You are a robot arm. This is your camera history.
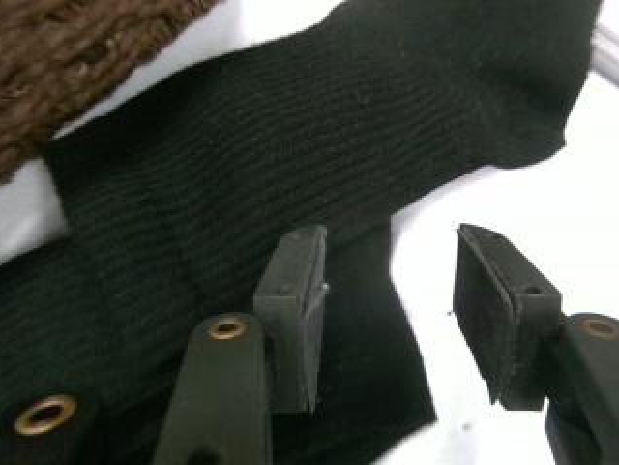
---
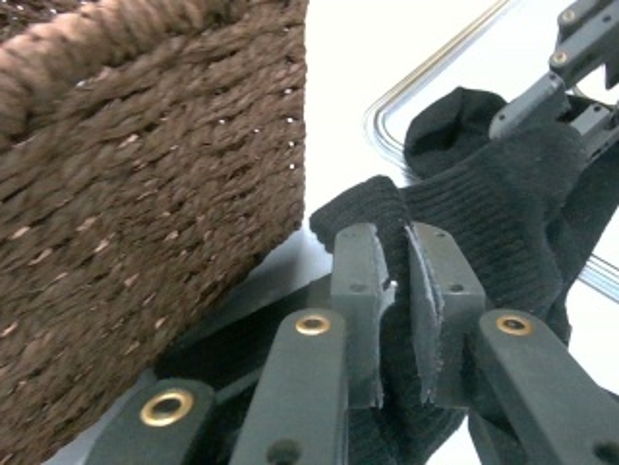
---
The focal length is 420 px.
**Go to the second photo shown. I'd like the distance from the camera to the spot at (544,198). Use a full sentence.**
The distance between the lens and the spot at (544,198) is 13.7 centimetres.

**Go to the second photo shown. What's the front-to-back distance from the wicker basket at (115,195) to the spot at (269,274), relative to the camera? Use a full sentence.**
Measured from the camera, the spot at (269,274) sits behind the wicker basket at (115,195) by 7.9 centimetres.

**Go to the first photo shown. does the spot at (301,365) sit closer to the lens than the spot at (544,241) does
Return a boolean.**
true

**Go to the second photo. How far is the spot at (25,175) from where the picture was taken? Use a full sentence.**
The spot at (25,175) appears at a camera distance of 7.9 centimetres.

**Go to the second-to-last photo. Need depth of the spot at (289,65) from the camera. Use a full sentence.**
The spot at (289,65) sits 10.7 centimetres from the camera.

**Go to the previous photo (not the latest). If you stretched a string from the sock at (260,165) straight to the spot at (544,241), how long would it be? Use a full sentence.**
Measured in 3D, the distance from the sock at (260,165) to the spot at (544,241) is 8.8 centimetres.

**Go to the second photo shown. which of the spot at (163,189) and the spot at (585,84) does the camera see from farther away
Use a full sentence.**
Of the spot at (163,189) and the spot at (585,84), the one sitting further away is the spot at (585,84).

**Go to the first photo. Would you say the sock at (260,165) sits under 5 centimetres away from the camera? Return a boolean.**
false

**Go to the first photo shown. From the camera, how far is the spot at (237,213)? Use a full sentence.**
The depth of the spot at (237,213) is 9.0 centimetres.

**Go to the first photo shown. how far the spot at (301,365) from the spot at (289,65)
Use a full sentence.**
The distance from the spot at (301,365) to the spot at (289,65) is 7.5 centimetres.

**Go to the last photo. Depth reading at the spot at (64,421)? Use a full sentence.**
The spot at (64,421) is at a depth of 13.2 centimetres.

